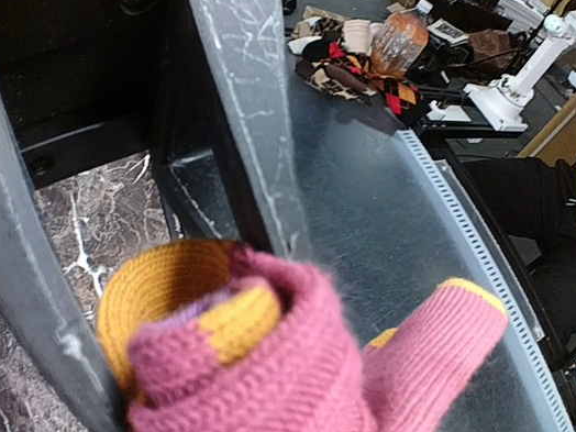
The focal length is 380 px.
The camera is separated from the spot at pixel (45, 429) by 285 mm.
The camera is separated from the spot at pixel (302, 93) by 682 mm.
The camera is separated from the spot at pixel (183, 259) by 63 mm.
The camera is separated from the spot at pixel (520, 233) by 881 mm.
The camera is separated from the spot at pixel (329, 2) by 2589 mm.
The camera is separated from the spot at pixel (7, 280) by 38 mm.
